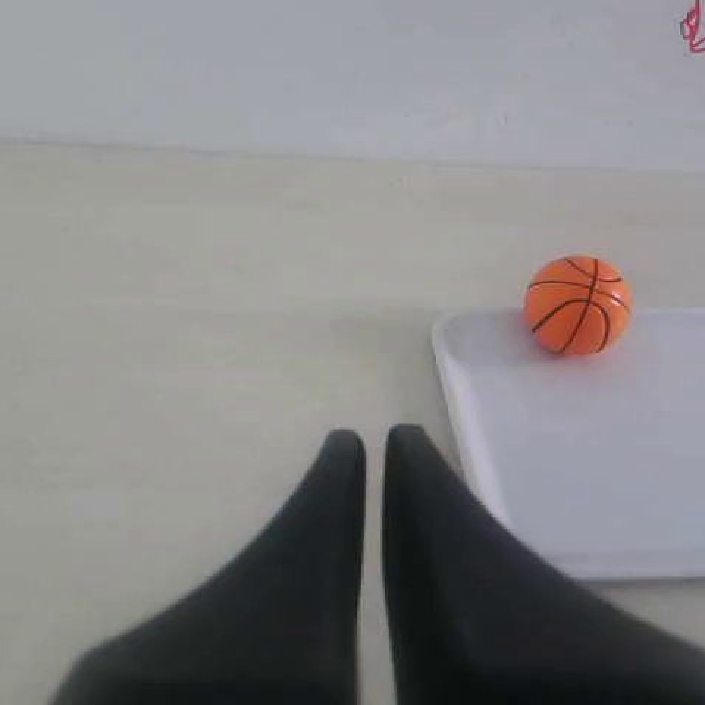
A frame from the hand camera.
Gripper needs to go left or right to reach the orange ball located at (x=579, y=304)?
Right for the orange ball located at (x=579, y=304).
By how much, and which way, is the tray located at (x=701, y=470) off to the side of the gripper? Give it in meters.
0.164 meters right to line up with the tray located at (x=701, y=470).
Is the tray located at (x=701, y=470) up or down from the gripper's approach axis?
In the end effector's frame, pointing straight at the tray located at (x=701, y=470) requires the gripper to move down.
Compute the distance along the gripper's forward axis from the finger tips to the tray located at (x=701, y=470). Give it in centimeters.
21.9 centimeters in the pointing direction.
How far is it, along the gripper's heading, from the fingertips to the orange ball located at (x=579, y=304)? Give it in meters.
Something like 0.285 meters.
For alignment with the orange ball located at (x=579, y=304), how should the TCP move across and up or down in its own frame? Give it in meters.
To center the orange ball located at (x=579, y=304) on the tool axis, the gripper moves 0.114 meters right and 0.063 meters down.
